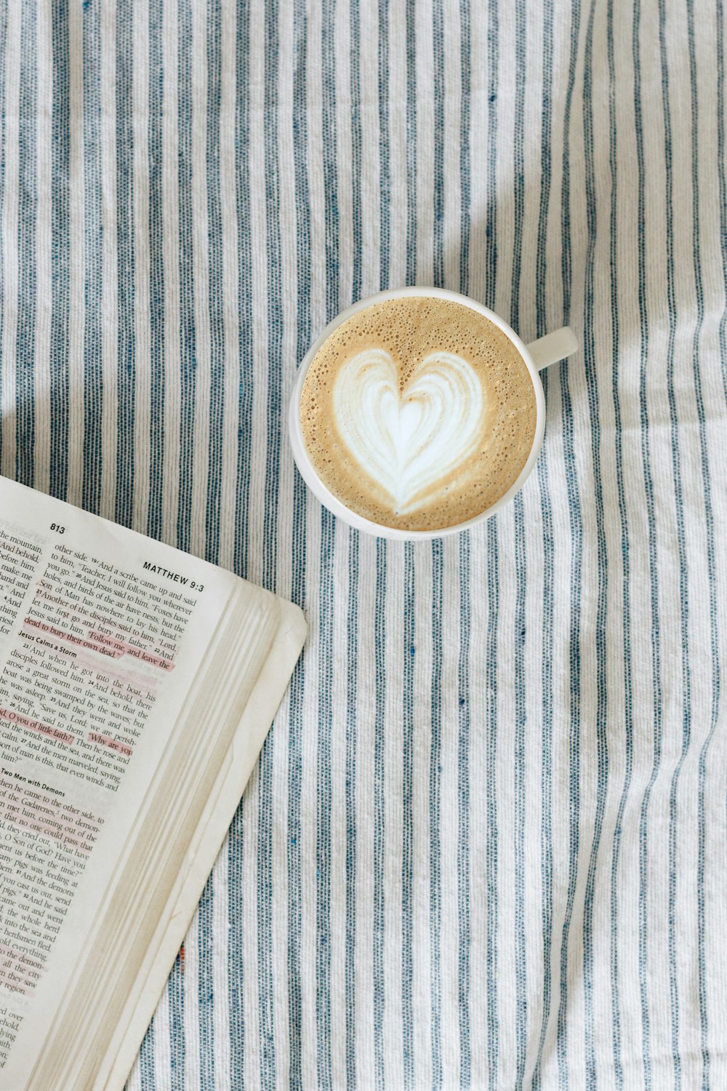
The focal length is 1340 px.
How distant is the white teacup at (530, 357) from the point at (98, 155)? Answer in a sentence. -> I'd say 19.3 cm.
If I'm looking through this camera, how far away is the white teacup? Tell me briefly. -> Close to 49.4 cm.
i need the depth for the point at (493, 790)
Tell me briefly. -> Estimated at 53.8 cm.
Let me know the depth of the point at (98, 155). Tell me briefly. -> Roughly 53.6 cm from the viewpoint.
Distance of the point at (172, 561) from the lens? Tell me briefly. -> Roughly 52.4 cm.
